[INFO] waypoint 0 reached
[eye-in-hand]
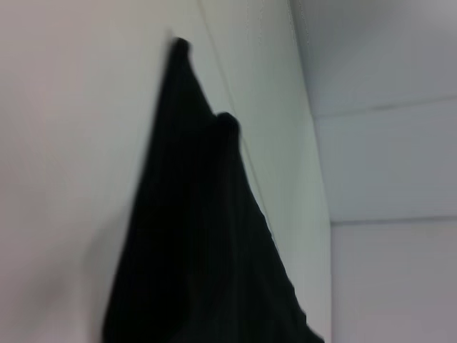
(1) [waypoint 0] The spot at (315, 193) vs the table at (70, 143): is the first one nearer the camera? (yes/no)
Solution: No.
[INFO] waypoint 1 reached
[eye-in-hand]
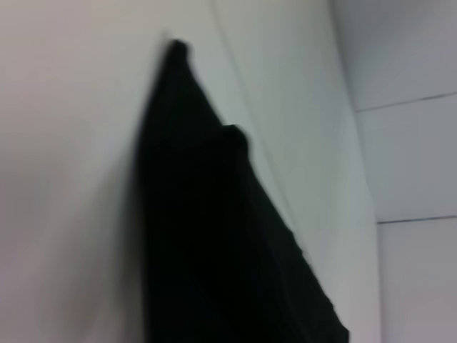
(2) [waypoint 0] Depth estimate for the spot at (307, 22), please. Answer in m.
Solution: Around 0.927 m.
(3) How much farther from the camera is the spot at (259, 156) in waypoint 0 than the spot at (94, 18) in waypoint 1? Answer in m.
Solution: 0.318 m.
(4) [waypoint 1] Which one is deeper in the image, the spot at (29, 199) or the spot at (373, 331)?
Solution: The spot at (373, 331).
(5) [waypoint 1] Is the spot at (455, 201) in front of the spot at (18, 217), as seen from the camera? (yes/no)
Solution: No.
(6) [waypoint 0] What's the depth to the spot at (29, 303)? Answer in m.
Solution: Around 0.155 m.
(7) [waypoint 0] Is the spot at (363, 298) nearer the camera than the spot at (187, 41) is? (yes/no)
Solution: No.
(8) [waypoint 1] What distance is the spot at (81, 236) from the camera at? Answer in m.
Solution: Around 0.173 m.
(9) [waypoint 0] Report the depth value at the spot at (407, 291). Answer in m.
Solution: Around 1.088 m.
